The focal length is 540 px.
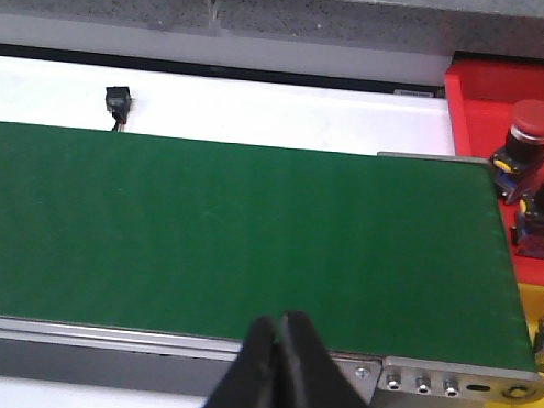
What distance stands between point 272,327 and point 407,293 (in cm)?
20.4

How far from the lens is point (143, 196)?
339 millimetres

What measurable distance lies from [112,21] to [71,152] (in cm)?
19.8

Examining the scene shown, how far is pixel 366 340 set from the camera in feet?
0.902

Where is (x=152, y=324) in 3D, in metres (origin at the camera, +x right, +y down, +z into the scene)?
(-0.062, 0.062, 0.279)

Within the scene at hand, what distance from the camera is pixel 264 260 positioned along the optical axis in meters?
0.308

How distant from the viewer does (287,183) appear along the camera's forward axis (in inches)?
13.72

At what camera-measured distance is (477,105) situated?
1.702ft

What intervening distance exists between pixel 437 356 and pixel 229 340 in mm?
105

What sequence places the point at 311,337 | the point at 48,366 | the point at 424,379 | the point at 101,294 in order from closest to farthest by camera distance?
the point at 311,337 → the point at 424,379 → the point at 101,294 → the point at 48,366

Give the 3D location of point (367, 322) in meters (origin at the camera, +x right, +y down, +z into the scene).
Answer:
(0.050, 0.062, 0.282)

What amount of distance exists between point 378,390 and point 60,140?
0.862 ft

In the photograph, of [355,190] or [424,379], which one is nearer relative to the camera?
[424,379]

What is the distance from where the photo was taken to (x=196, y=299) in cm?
29.0

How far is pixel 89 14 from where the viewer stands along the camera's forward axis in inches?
19.83

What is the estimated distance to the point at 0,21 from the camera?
0.537m

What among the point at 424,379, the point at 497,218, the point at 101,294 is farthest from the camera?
the point at 497,218

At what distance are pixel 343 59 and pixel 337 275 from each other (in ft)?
0.939

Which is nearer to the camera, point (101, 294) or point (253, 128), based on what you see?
point (101, 294)

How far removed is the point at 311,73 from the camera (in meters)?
0.540

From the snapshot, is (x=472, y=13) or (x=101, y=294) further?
(x=472, y=13)

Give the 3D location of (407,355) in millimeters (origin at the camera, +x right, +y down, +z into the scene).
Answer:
(67, 76, 270)

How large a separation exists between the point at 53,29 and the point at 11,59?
2.31 inches
